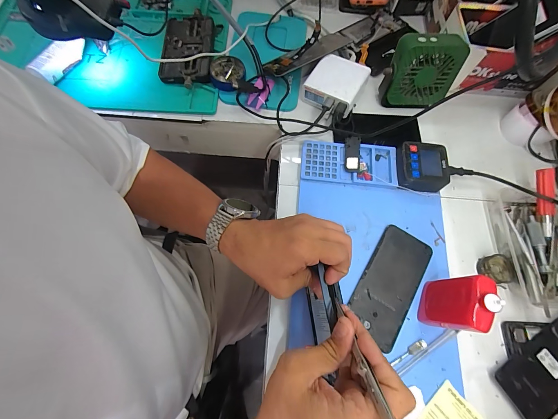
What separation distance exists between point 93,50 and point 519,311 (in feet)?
2.642

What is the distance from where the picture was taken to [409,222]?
0.399 m

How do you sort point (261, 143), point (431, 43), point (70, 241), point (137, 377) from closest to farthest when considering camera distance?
point (70, 241)
point (137, 377)
point (431, 43)
point (261, 143)

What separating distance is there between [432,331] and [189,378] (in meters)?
0.341

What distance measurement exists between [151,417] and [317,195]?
347 mm

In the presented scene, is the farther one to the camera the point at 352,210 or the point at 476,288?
the point at 352,210

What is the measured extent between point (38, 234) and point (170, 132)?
335 millimetres

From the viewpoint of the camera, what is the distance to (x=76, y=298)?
0.682ft

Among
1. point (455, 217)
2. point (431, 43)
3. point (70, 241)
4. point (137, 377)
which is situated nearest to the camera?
point (70, 241)

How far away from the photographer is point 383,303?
14.14 inches

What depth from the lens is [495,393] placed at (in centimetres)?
34.0

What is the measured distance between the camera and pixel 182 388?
0.368 meters

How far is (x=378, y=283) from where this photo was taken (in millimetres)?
366

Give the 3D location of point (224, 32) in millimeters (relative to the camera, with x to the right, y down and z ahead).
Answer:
(-105, -339, 512)

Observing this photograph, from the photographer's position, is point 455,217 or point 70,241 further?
point 455,217

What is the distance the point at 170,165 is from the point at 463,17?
54.8 cm

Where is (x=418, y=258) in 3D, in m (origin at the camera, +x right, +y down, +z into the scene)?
(0.200, 0.070, 0.383)

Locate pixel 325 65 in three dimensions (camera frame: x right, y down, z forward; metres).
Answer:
(0.079, -0.244, 0.454)

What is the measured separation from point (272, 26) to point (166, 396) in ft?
2.048

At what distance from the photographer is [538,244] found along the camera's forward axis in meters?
0.382

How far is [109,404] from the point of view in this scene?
0.252 metres

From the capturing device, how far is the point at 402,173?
40.1cm

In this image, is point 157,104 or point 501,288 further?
point 157,104
